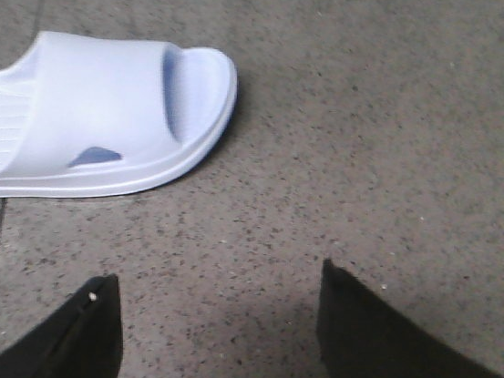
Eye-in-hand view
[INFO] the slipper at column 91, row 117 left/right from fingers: Left 72 millimeters
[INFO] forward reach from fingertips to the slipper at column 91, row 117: 158 millimeters
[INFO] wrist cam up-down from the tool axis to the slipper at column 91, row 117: Up 16 millimeters
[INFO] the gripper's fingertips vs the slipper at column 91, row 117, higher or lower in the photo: Lower
